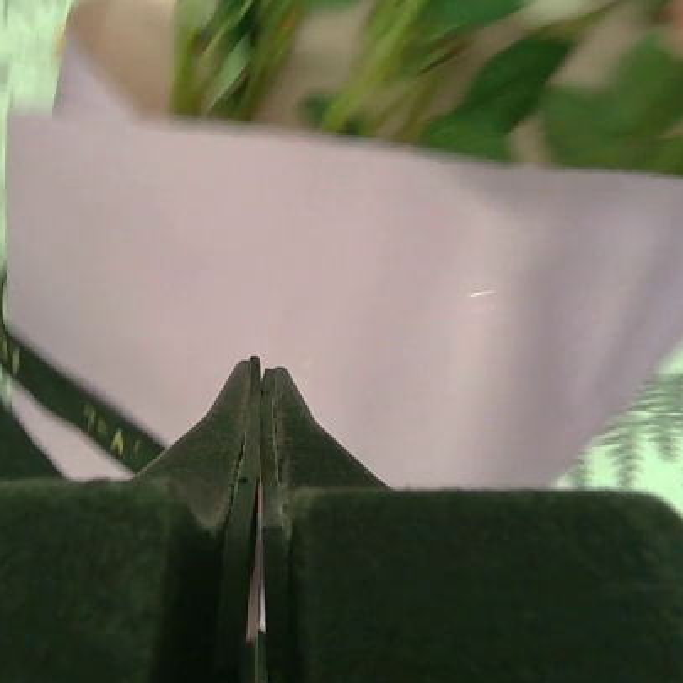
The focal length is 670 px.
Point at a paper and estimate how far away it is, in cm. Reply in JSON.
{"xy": [403, 316], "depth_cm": 23.2}
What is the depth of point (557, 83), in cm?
25.6
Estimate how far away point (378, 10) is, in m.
0.232
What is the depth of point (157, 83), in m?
0.309
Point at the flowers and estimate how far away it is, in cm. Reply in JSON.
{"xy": [437, 10], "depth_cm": 22.5}
